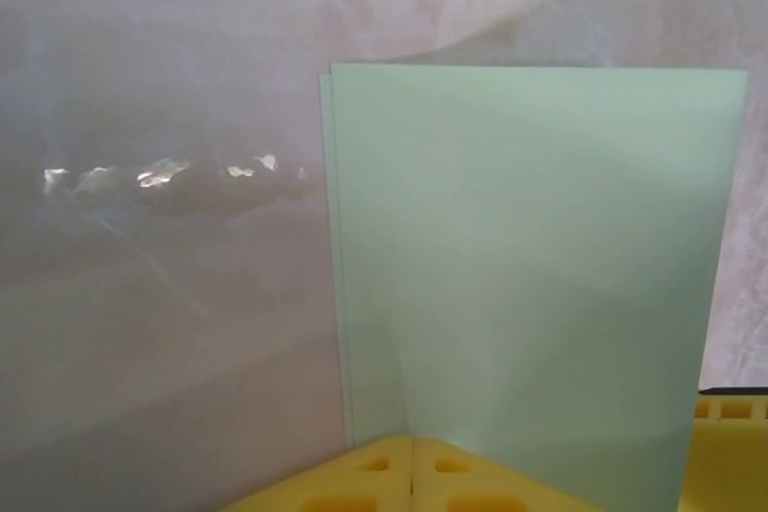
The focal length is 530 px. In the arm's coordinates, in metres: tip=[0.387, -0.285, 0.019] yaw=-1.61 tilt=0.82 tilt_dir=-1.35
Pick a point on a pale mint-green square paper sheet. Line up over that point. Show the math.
Pale mint-green square paper sheet: at (529, 214)
Where the gripper would land: (398, 455)
Gap right in the picture ~ 0.015 m
Gap up in the picture ~ 0.045 m
Picture right, in the arm's axes = (cos(yaw), sin(yaw)) = (cos(-1.61), sin(-1.61)) = (-0.039, -0.999)
Picture up, in the arm's axes = (-sin(yaw), cos(yaw)) = (0.999, -0.039)
Move = gap right * picture right + gap up * picture up = 0.015 * (-0.039, -0.999) + 0.045 * (0.999, -0.039) = (0.044, -0.017) m
Goal = tip + move = (0.387, -0.285) + (0.044, -0.017) = (0.431, -0.302) m
Length of the move = sqrt(0.044**2 + (-0.017)**2) = 0.047 m
Lined up before the move (within 0.02 m)? 0.047 >= 0.02, so no
